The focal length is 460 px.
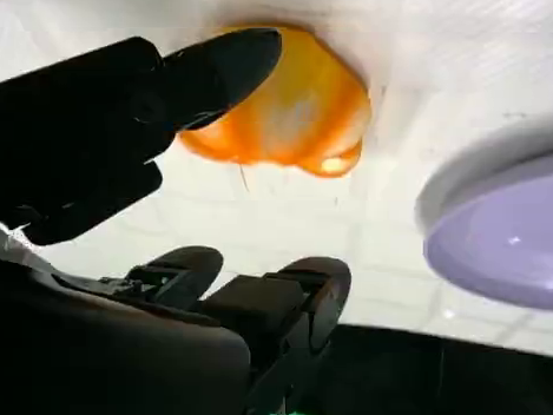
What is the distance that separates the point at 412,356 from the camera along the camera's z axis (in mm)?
930

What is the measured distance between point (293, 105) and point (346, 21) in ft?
0.134

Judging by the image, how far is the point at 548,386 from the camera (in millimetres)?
882

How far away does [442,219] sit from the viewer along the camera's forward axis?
28.0cm

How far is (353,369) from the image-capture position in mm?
933

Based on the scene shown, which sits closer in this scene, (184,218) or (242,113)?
(242,113)

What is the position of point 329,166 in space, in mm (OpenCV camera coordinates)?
(28, -21, 251)

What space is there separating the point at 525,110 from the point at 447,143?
0.041 m

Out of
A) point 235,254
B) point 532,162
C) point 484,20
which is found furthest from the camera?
point 235,254

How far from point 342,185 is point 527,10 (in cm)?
15.4

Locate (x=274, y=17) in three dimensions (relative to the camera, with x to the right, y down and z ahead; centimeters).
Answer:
(-0.1, -8.3, 20.8)

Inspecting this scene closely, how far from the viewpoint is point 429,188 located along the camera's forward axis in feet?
0.968

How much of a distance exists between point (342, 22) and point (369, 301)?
1.197ft

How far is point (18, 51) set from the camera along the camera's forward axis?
0.852 feet

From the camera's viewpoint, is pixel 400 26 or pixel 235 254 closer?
pixel 400 26

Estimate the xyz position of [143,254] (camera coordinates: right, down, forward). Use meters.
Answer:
(-0.153, 0.054, 0.524)

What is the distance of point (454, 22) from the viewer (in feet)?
0.633

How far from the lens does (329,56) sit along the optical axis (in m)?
0.215

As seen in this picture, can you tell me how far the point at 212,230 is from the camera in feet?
1.398

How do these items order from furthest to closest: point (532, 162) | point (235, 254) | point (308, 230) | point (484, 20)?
point (235, 254) → point (308, 230) → point (532, 162) → point (484, 20)

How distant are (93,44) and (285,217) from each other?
0.191 m

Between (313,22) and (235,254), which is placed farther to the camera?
(235,254)

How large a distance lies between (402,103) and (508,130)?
5.5 cm
